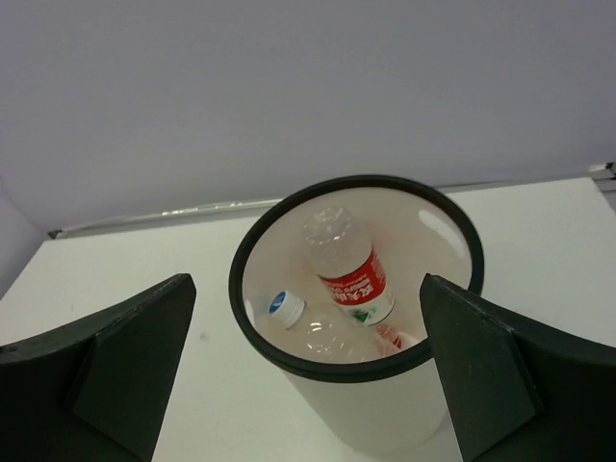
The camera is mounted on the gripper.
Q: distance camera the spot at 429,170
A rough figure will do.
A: 68 cm
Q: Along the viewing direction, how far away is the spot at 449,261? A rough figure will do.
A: 30 cm
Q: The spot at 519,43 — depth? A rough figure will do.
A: 51 cm
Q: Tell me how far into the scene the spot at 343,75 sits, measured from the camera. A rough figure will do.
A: 57 cm
